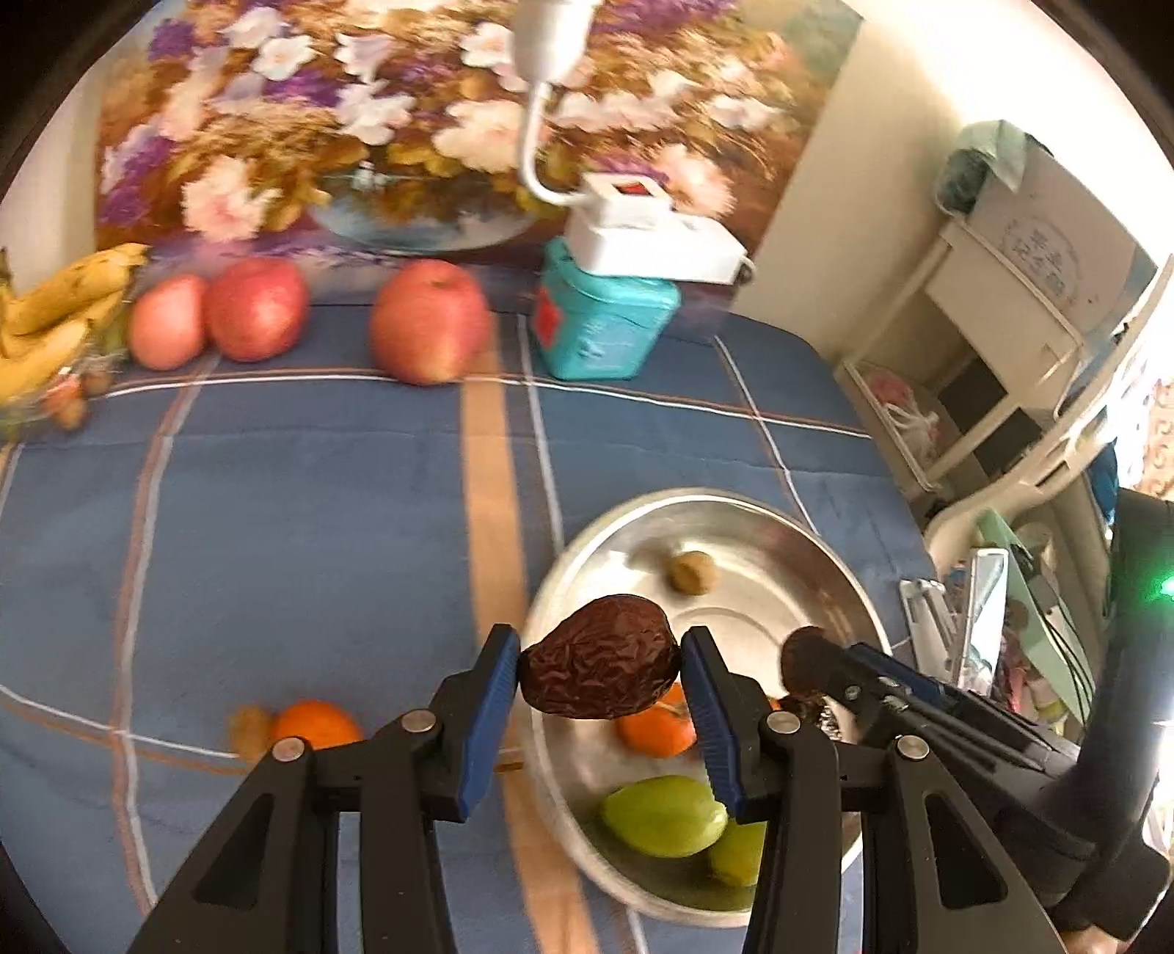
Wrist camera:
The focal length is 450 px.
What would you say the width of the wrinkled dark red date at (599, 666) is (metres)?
About 0.041m.
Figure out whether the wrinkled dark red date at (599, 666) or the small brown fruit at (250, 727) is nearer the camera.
The wrinkled dark red date.
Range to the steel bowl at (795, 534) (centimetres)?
About 26.1cm.
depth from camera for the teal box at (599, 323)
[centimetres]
About 26.8cm.
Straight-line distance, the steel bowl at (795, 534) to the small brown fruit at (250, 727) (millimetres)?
About 303mm.
